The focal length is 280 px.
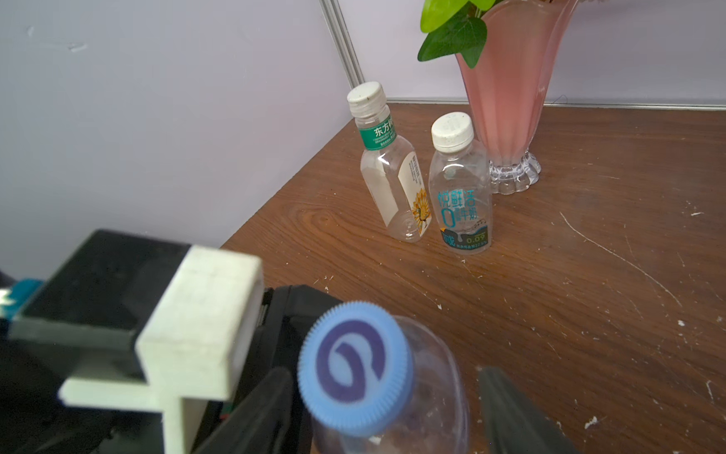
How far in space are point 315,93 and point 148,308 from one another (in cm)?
73.2

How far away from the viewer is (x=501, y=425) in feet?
0.252

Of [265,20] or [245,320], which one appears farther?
[265,20]

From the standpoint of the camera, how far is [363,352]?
0.074 metres

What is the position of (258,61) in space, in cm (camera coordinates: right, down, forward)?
(-22.0, -33.0, 60.0)

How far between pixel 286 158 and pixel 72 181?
14.61 inches

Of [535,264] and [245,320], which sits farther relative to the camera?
[535,264]

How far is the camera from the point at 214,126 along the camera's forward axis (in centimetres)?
56.4

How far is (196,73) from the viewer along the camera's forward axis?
52.2 centimetres

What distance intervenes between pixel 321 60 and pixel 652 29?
2.055 feet

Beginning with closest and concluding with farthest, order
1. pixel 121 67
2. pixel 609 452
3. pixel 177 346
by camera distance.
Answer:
1. pixel 177 346
2. pixel 609 452
3. pixel 121 67

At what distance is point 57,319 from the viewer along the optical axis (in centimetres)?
6.9

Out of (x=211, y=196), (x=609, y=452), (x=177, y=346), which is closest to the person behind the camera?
(x=177, y=346)

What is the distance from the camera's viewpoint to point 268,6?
1.941 feet

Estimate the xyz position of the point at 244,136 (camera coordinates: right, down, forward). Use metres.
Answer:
(-0.254, -0.182, 0.610)

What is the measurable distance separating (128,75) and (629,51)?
775 mm

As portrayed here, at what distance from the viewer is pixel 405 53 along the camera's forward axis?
64.8cm

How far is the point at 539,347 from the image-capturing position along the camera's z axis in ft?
0.910

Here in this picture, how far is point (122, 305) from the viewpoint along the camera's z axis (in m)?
0.072

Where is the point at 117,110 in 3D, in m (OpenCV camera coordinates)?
(-0.389, -0.172, 0.457)

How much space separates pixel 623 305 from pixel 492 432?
296 millimetres

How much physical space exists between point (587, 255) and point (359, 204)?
1.134 ft

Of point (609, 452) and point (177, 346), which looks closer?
point (177, 346)
